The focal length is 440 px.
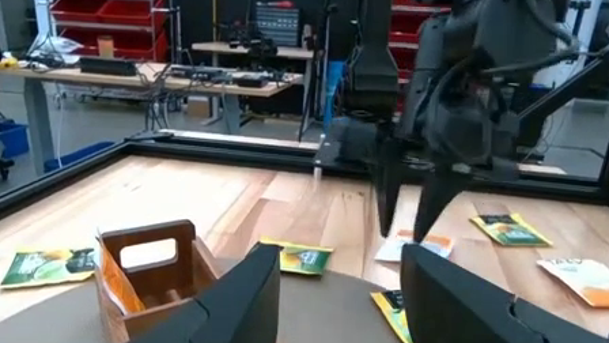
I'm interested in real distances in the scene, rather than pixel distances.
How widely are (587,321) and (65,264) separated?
17.54 inches

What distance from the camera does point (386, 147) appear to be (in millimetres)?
393

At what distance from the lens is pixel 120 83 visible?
1975 millimetres

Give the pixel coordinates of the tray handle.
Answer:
(147,262)

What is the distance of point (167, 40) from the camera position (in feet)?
13.85

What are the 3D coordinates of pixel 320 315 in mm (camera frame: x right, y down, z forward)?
(12, 112, 340)

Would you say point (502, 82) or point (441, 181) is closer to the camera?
point (502, 82)

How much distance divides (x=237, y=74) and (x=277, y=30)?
1.85 metres

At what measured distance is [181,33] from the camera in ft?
14.20

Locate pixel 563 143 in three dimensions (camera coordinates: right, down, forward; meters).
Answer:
(2.086, -0.223, 3.546)

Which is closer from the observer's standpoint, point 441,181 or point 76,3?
point 441,181

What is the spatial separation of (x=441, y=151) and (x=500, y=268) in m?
0.16

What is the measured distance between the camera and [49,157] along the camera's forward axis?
2.67m

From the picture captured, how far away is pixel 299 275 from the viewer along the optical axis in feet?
1.29

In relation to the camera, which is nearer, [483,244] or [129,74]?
[483,244]

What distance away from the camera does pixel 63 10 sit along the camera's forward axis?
4.28m

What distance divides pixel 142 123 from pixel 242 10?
146.1cm

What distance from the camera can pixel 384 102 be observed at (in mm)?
609
